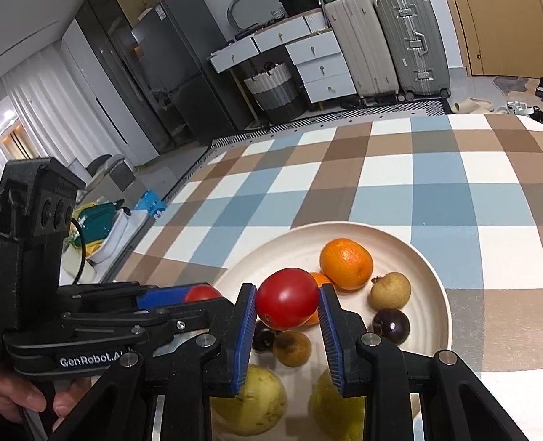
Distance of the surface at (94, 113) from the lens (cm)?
The surface at (94, 113) sits about 274.0 cm away.
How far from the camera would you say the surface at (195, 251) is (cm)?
Roughly 33.8 cm from the viewpoint.
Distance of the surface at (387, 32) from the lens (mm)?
About 1114 mm.
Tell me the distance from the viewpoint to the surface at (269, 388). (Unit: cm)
12.7 cm.
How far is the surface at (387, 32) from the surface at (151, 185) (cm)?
It's about 244.1 cm.
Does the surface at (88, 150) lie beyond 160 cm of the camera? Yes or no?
yes
